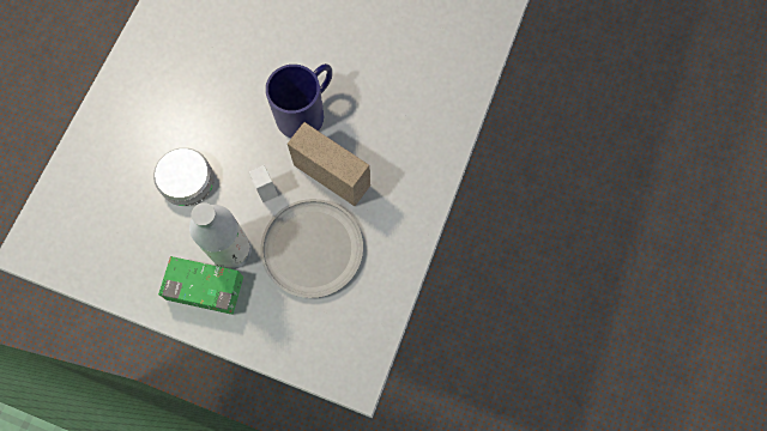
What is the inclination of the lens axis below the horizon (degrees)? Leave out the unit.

73

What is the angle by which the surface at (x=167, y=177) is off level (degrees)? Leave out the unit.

0

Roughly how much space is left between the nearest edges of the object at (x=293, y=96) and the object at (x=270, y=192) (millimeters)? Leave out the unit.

74

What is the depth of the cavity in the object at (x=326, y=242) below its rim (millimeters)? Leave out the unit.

9

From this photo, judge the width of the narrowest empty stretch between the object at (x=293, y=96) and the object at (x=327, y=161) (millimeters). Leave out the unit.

11

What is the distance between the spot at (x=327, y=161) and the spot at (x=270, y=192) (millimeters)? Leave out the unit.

110

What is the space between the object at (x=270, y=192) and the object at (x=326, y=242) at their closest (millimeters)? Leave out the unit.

25

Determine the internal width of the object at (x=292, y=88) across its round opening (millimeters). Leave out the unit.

72

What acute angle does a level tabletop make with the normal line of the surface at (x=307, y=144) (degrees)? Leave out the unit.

90

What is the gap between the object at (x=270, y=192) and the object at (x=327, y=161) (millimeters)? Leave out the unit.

42

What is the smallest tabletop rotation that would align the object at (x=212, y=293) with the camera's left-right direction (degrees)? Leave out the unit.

12

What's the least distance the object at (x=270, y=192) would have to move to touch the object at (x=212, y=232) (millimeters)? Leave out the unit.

56

